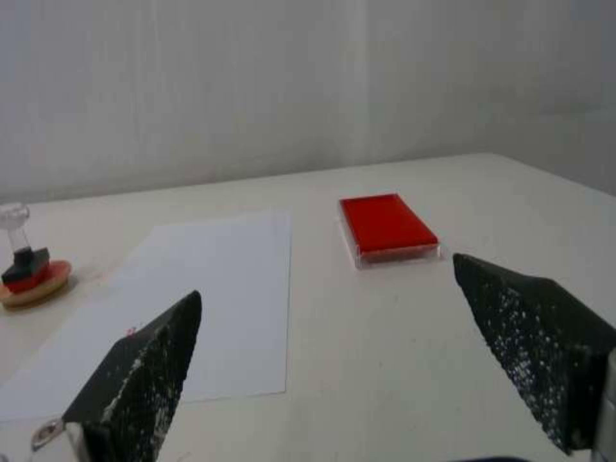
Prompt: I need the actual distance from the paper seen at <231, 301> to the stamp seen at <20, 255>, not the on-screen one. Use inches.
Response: That's roughly 9.0 in.

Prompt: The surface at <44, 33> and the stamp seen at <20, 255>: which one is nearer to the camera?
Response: The closer one is the stamp seen at <20, 255>.

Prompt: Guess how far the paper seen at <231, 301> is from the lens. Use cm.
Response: The paper seen at <231, 301> sits about 30.7 cm away.

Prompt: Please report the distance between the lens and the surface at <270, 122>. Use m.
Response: Roughly 0.658 m from the viewpoint.

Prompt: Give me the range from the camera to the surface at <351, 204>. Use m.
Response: About 0.444 m.

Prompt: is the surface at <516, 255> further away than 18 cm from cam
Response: Yes.

